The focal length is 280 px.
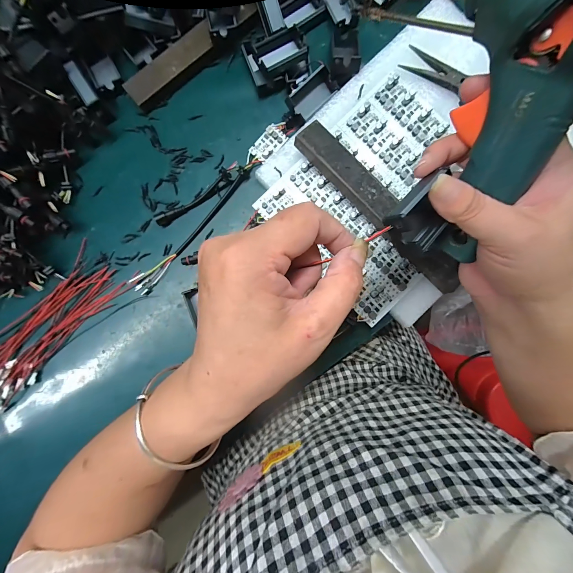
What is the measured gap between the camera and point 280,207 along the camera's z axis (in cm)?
28.5

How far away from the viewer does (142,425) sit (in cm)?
16.3

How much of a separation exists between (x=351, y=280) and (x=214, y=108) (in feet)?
0.925

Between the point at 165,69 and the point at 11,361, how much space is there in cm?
34.8

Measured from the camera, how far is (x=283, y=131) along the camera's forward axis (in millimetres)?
301

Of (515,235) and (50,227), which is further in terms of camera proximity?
(50,227)

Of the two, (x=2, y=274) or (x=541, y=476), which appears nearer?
(x=541, y=476)

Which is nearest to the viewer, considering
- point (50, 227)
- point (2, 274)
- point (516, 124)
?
point (516, 124)

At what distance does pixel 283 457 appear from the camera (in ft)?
0.698

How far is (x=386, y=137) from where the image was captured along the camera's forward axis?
0.284m

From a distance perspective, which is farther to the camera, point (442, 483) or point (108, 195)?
point (108, 195)

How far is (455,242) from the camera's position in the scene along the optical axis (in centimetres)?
18.8

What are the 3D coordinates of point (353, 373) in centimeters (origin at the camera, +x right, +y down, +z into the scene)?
(7.6, 9.8, 31.3)

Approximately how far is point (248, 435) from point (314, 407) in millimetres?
101

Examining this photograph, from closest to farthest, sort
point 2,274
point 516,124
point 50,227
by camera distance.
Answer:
point 516,124, point 2,274, point 50,227

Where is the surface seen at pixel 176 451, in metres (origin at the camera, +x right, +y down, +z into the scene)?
(-0.061, 0.092, 0.154)

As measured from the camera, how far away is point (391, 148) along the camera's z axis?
0.282 meters

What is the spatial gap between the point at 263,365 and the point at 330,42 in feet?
1.171

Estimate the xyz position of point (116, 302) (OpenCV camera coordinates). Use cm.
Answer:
(-18.4, 1.8, 29.9)

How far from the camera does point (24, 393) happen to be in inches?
11.49

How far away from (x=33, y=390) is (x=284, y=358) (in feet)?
1.071

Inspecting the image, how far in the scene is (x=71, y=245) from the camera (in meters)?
0.301

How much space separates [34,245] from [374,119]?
37.8cm
